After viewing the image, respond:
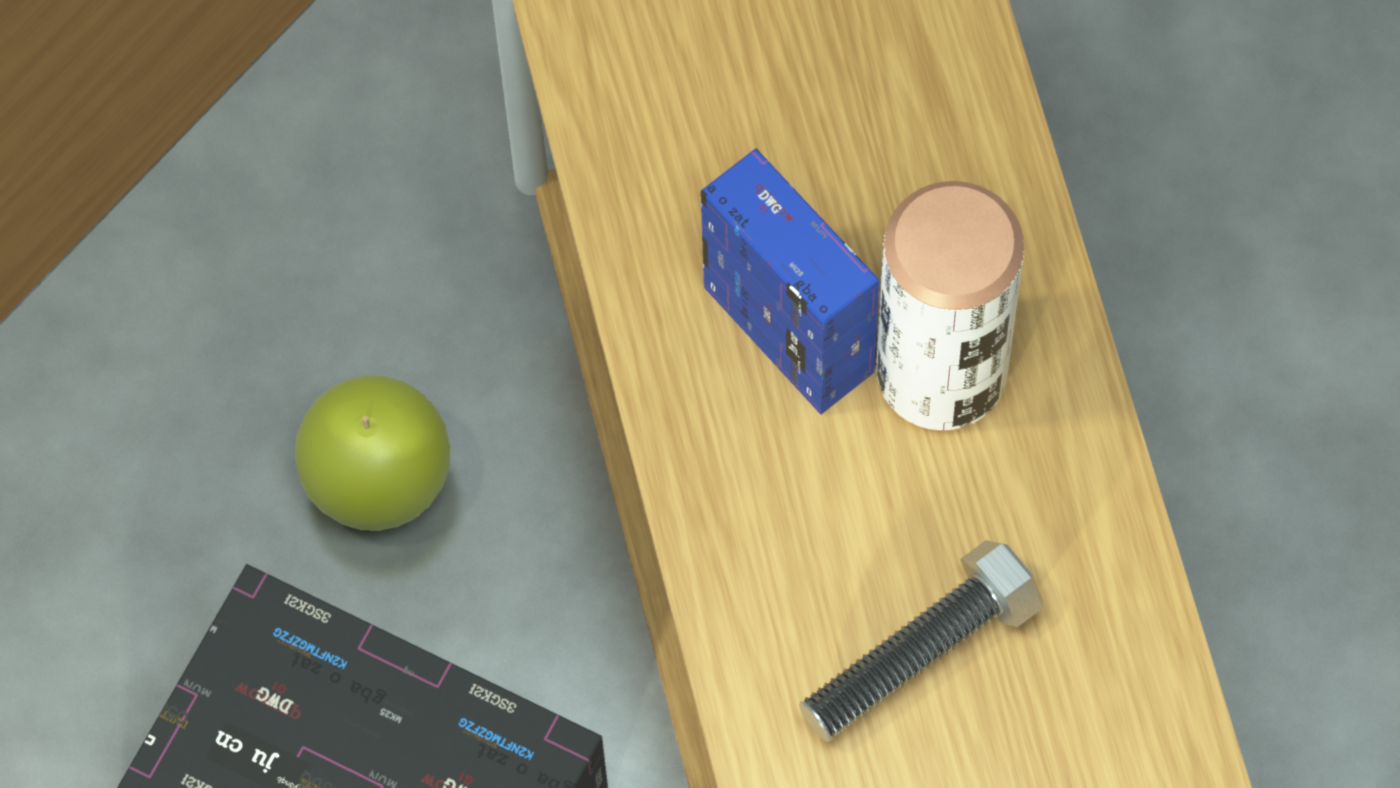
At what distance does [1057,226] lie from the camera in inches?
71.46

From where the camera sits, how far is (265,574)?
1.872 m

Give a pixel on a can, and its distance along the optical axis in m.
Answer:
(948, 304), 1.660 m

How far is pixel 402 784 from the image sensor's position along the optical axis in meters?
1.837

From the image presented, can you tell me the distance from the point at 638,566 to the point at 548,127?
9.09 inches

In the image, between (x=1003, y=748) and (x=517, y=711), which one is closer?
(x=1003, y=748)

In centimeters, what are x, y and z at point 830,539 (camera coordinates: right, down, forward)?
(5.2, 5.8, 176.6)

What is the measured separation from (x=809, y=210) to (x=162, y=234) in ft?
1.427

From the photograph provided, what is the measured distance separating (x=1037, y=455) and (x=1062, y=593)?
0.059m

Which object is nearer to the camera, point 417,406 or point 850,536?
point 850,536

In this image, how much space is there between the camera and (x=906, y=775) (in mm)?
1729

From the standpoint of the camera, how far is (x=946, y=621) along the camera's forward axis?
1.726 metres

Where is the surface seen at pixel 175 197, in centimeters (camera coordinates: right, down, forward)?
(-24.3, -9.1, 204.3)

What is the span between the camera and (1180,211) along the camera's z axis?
80.05 inches

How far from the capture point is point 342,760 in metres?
1.841

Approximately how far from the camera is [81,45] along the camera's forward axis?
3017mm

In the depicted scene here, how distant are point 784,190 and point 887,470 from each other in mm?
132

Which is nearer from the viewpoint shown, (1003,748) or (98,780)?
(1003,748)

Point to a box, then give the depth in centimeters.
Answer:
(789, 281), 170.1 centimeters
